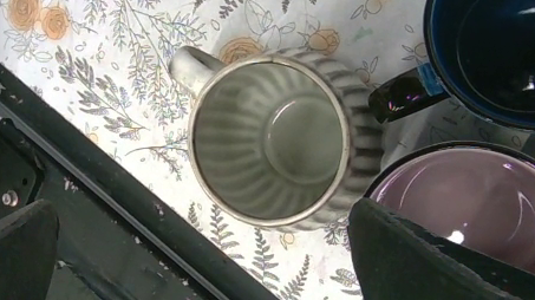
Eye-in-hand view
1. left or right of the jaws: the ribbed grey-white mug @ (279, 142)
right
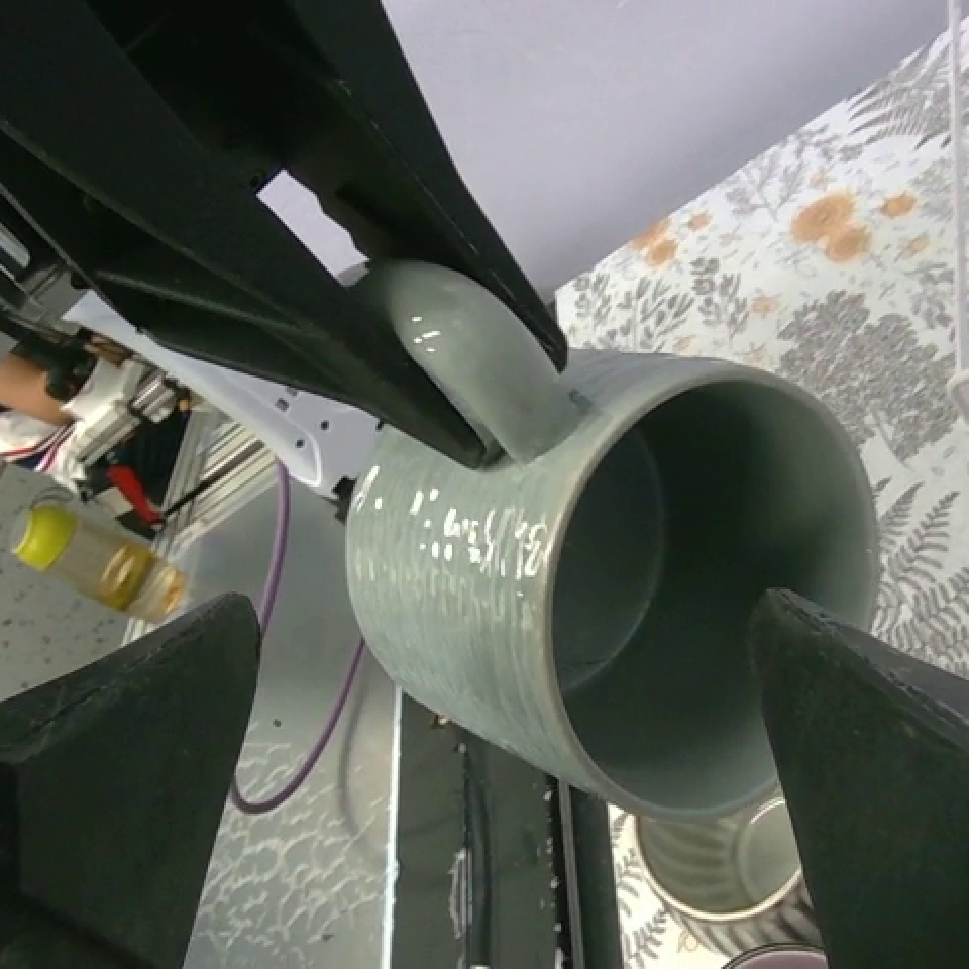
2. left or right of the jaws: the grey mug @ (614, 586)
right
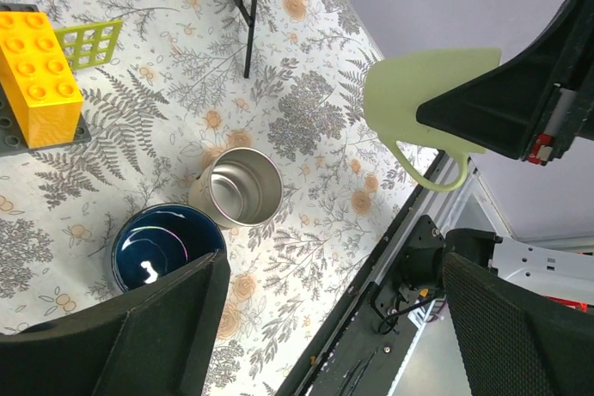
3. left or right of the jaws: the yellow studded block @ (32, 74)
left
